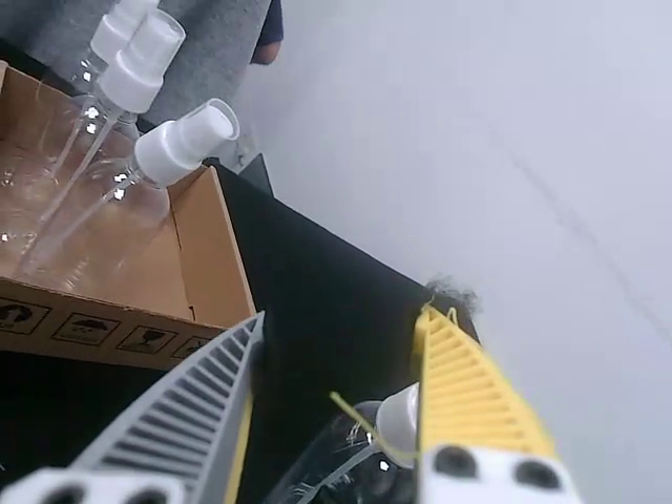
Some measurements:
1. How far are the white wall at (471,127) and point (563,223) from each other in meters? Format: JSON
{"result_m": 0.233}
2. How far are point (16,343) and point (648,175) from each other in meters? Format: JSON
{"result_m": 0.718}
3. How far are point (371,294) and point (134,314) from each other in meters? Format: JSON
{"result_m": 0.407}
4. How far are point (342,299) and point (140,454) from each other in meters? Format: JSON
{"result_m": 0.468}
5. Tell me how far into the scene the white wall at (471,127) sits, measured from the camera. (Unit: meters) Format: JSON
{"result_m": 0.822}
6. How much further away from here is point (563,223) than point (134,314) in meters? Format: JSON
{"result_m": 0.459}
